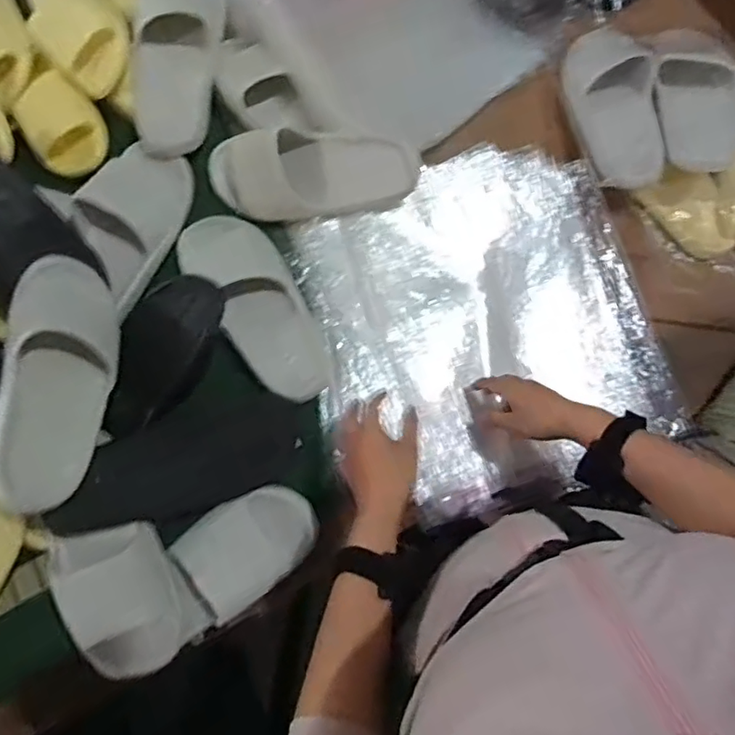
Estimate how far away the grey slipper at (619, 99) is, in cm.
77.7
